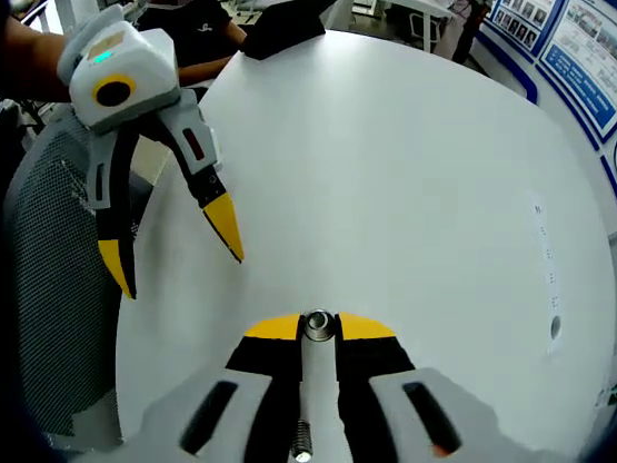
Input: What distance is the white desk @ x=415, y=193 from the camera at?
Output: about 26.4 cm
